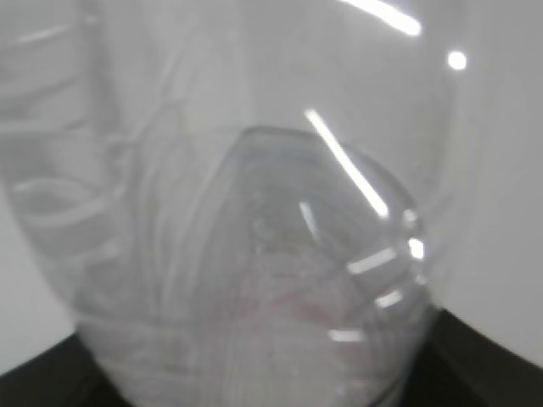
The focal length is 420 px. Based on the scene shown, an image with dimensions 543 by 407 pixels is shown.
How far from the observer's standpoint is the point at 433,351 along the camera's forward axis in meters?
0.074

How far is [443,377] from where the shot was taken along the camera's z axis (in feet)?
0.222

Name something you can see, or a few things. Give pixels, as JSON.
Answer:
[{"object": "bottle", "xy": [255, 255]}]

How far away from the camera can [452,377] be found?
0.066 metres

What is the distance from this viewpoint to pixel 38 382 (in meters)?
0.064

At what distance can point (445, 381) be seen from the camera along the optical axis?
6.7 centimetres

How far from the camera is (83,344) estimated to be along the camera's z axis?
7.7 centimetres
